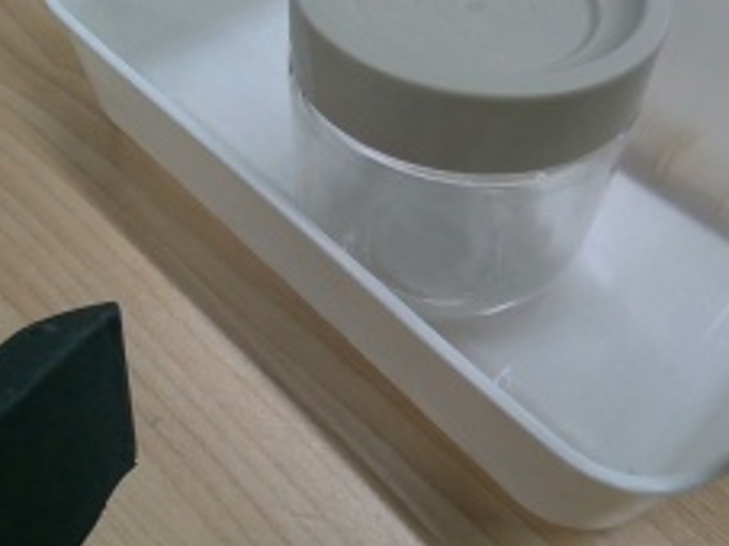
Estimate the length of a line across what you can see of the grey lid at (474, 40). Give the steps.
True size ~ 7.1 cm
Endpoints: (293, 40), (659, 40)
Size in the image = 659 - 293 = 366 px
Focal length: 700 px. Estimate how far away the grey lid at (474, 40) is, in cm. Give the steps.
Distance from the camera = focal length * true size / size in the image = 700 * 7.1 / 366 = 13.6 cm
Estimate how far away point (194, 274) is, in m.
0.209
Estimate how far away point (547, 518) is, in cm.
16.1
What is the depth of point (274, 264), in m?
0.194
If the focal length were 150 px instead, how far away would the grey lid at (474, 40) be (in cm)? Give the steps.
Distance from the camera = focal length * true size / size in the image = 150 * 7.1 / 366 = 2.9 cm
